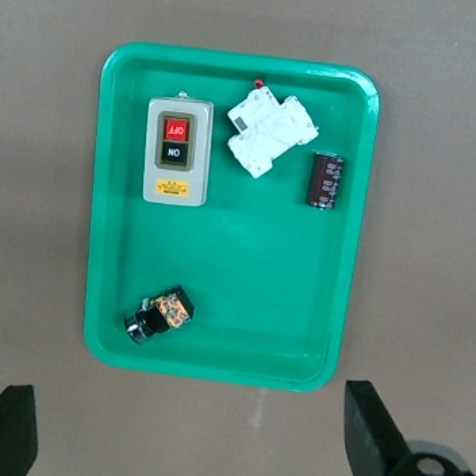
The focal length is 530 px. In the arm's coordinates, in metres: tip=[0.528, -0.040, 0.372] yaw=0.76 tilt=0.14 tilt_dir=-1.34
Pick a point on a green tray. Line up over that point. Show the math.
Green tray: pixel (263, 263)
Going straight down, the gripper lands at: (241, 179)
Error right in the image: about 0.021 m
Error up in the image: about -0.087 m
Image right, in the arm's axes = (cos(yaw), sin(yaw)) = (cos(0.76), sin(0.76)) = (0.725, 0.689)
Image up, in the arm's axes = (-sin(yaw), cos(yaw)) = (-0.689, 0.725)
Move = error right * image right + error up * image up = 0.021 * (0.725, 0.689) + (-0.087) * (-0.689, 0.725) = (0.075, -0.049) m
Goal = tip + move = (0.528, -0.040) + (0.075, -0.049) = (0.603, -0.089) m
Length of the move = sqrt(0.075^2 + (-0.049)^2) = 0.090 m
Already lined up (within 0.02 m)? 0.090 >= 0.02, so no
